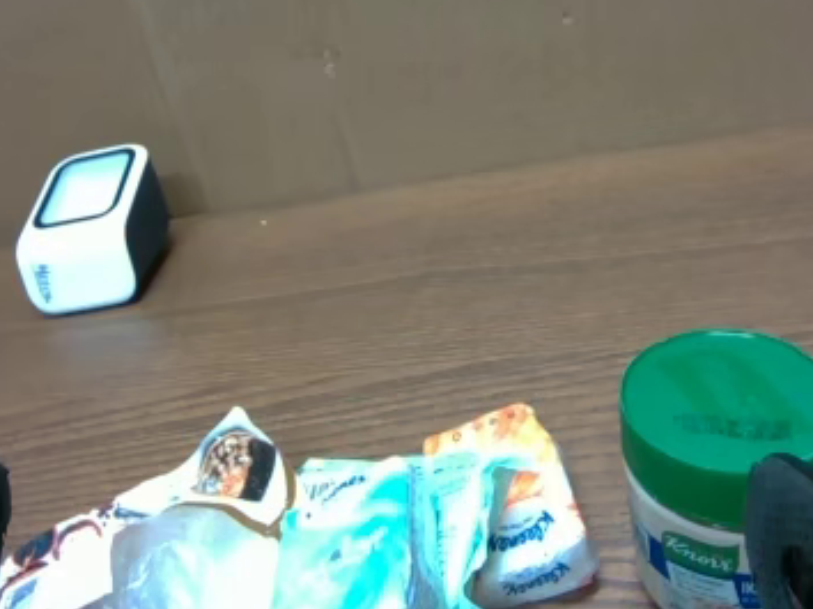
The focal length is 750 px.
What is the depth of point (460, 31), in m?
0.589
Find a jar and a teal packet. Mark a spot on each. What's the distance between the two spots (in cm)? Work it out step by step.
Jar: pixel (731, 398), depth ≈ 22.8 cm
Teal packet: pixel (384, 529), depth ≈ 22.8 cm
Difference across the image ≈ 11.4 cm
Depth difference = 22.8 - 22.8 = 0.0 cm
Distance = √(difference across the image² + depth difference²) = √(11.4² + 0.0²) = 11.4 cm
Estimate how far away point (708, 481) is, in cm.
21.0
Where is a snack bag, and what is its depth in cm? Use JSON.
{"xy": [543, 564], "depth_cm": 26.4}
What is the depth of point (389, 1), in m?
0.586
